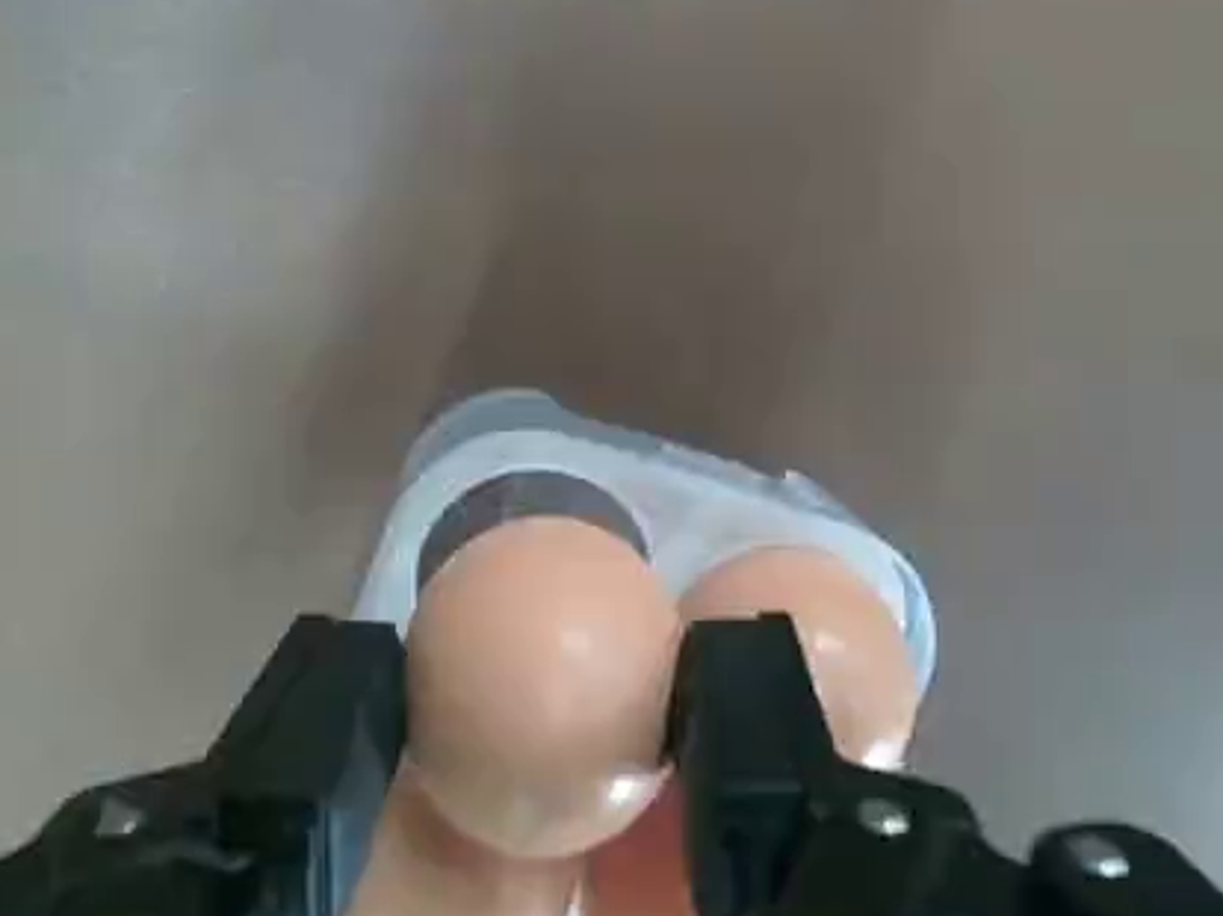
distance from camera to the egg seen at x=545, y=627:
12.9 cm.
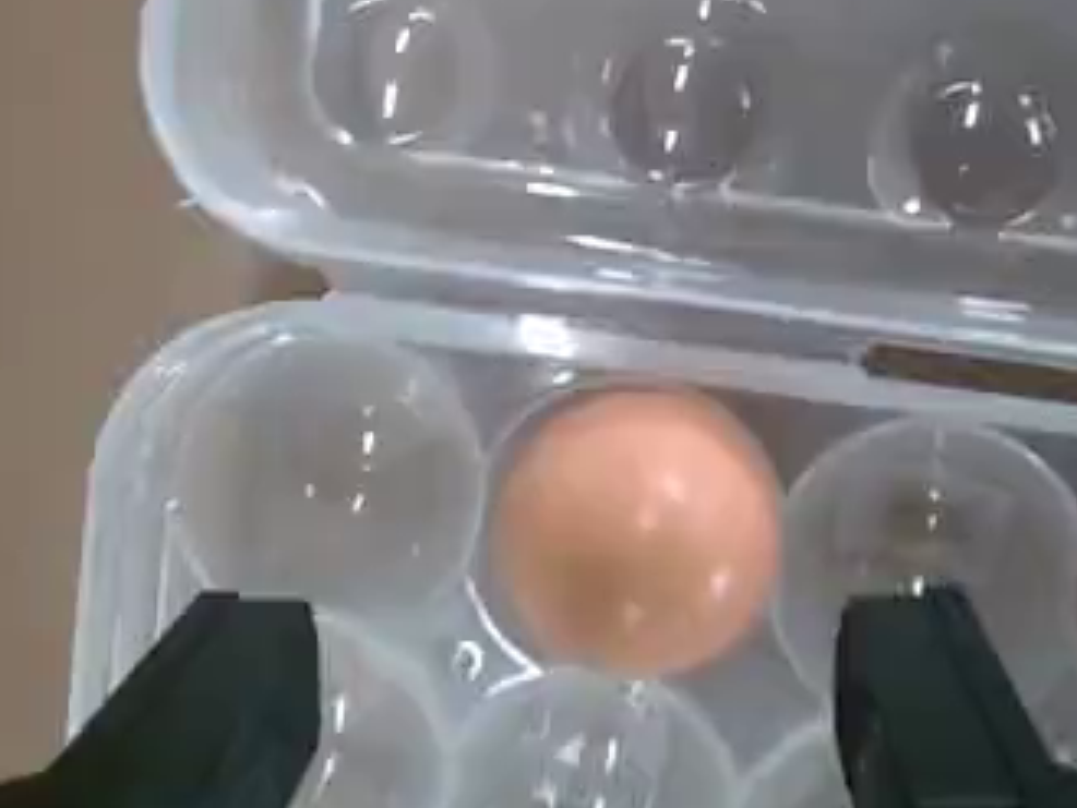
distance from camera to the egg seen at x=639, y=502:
17.6 cm.
